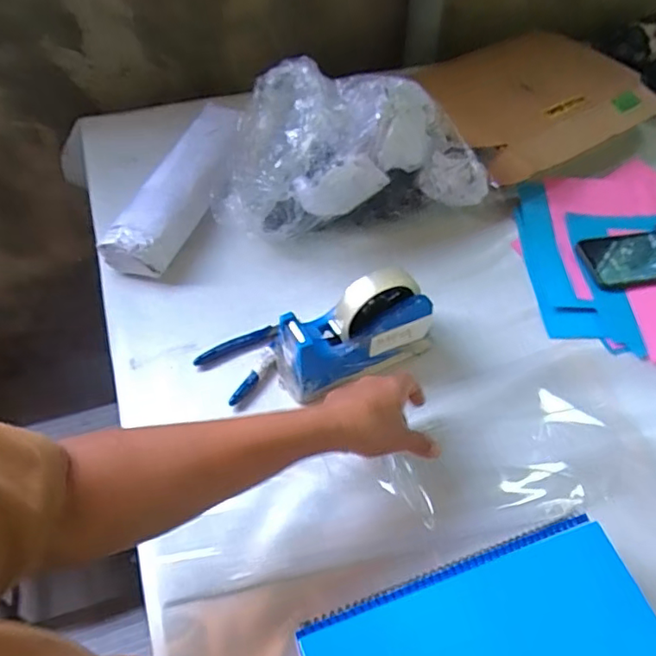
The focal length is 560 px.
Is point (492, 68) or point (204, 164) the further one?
point (492, 68)

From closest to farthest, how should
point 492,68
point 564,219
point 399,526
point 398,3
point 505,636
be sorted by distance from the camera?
point 505,636 < point 399,526 < point 564,219 < point 492,68 < point 398,3

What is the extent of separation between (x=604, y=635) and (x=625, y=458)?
19.1 centimetres

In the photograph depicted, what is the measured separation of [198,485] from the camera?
39.7 centimetres

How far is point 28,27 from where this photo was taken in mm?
853

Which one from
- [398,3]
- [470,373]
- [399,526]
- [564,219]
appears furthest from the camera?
[398,3]

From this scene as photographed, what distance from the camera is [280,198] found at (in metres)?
0.615

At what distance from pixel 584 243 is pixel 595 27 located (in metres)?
0.651

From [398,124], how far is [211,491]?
43.9 cm

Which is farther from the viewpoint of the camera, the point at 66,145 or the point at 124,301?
the point at 66,145

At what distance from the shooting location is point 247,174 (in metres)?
0.705

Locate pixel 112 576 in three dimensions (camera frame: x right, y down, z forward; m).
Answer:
(-0.312, 0.361, 0.828)

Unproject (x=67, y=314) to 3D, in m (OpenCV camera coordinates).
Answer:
(-0.579, -0.029, 1.283)

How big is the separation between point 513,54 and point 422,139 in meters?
0.364

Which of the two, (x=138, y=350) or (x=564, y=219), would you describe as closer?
(x=138, y=350)

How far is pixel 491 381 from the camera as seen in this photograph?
572 mm

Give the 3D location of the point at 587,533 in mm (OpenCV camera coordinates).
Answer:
(205, 162, 433)

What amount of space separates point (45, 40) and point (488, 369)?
81.5 centimetres

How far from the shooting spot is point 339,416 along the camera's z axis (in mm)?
427

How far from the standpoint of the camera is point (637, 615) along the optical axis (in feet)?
1.321

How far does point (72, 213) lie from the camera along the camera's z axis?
3.633ft

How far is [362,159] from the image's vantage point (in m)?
0.630

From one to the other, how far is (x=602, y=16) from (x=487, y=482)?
1010 mm
